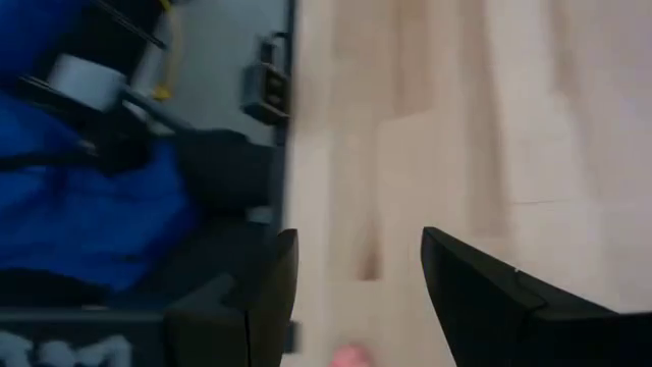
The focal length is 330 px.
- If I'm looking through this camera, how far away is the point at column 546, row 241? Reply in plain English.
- I'd estimate 204 mm.
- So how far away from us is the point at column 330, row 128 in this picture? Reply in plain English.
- Close to 305 mm.
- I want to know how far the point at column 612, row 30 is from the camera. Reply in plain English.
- Close to 213 mm.
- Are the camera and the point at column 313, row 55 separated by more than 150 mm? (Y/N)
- Y.
